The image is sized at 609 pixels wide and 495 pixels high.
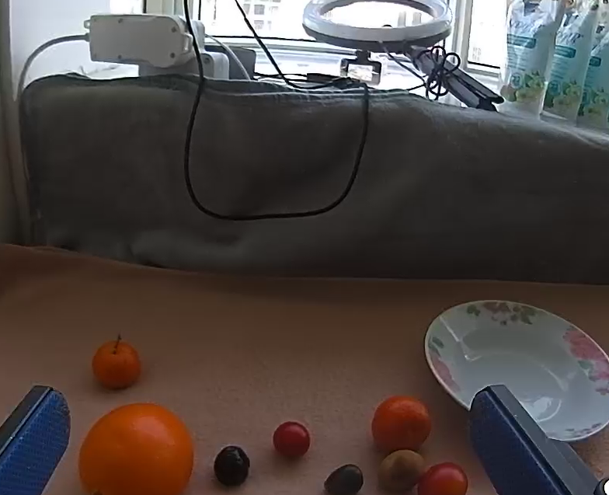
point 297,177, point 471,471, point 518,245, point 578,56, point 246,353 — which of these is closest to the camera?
point 471,471

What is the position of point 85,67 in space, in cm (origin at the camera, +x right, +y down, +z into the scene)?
(-23.6, -19.9, 45.7)

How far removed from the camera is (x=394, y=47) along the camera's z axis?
62.5 centimetres

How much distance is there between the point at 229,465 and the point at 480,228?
12.93 inches

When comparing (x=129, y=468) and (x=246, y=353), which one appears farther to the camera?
(x=246, y=353)

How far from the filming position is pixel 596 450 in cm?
29.9

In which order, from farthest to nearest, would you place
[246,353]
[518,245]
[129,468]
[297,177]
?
[518,245]
[297,177]
[246,353]
[129,468]

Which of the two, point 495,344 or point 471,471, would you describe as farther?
point 495,344

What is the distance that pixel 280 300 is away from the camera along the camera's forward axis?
0.457 metres

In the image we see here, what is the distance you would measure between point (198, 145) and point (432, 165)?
213 mm

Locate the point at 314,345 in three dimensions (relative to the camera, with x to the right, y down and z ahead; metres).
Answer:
(0.009, 0.084, 0.404)

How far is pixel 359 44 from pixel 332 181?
0.313 meters

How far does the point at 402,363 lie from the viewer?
0.392 m

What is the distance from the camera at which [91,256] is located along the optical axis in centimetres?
44.8

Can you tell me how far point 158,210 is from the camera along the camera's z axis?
1.489ft

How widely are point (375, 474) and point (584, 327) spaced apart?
0.999 feet

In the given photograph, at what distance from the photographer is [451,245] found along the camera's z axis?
463mm

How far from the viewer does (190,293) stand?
1.484 ft

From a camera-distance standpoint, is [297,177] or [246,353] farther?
[297,177]

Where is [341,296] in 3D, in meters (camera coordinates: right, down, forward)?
(0.036, 0.048, 0.468)

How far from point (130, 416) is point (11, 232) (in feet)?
1.034

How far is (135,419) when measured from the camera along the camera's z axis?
244 mm

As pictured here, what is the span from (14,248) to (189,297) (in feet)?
0.604
